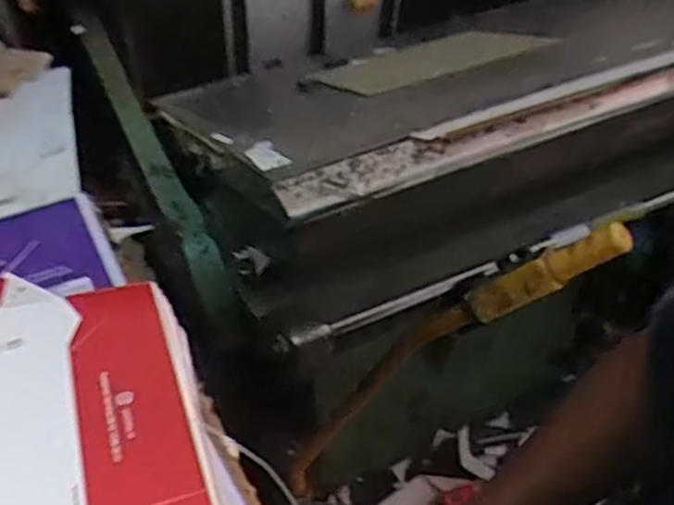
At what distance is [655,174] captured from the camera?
3.185 feet

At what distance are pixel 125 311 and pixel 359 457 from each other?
2.866ft

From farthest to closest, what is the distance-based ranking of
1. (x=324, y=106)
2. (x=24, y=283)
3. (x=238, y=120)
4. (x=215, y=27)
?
(x=215, y=27) → (x=238, y=120) → (x=324, y=106) → (x=24, y=283)

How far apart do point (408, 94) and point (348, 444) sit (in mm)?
715

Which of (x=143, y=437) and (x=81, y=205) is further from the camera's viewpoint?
(x=81, y=205)

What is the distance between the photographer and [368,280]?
891 millimetres

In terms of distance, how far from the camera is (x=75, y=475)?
41.6 centimetres

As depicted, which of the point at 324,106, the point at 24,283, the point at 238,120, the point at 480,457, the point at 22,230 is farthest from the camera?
the point at 480,457

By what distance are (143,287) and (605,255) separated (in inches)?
17.35

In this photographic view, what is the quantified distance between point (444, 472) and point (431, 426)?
0.281 ft

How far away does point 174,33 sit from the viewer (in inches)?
45.10

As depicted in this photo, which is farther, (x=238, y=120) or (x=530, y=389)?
(x=530, y=389)

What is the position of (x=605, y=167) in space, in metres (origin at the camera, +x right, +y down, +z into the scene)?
(0.367, -0.116, 0.968)

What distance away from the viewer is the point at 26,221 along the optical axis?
2.596 ft

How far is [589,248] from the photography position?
69.3cm

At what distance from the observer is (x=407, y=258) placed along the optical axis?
0.89m

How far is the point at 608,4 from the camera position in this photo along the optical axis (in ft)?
3.50

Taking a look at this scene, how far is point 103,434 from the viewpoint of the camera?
1.449ft

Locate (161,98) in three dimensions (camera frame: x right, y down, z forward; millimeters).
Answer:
(-261, -229, 1055)

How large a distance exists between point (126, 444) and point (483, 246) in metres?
0.59

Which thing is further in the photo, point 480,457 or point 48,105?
point 480,457

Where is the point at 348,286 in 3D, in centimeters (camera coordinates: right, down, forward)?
(1.4, 4.1, 87.1)

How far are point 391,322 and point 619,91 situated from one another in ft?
1.11
